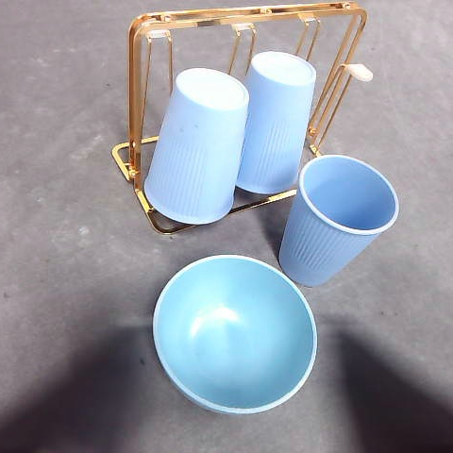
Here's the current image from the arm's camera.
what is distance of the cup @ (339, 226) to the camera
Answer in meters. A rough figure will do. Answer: I'd say 0.32 meters.
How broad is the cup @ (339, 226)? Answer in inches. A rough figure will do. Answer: About 3 inches.
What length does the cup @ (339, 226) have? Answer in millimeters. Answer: About 119 millimeters.
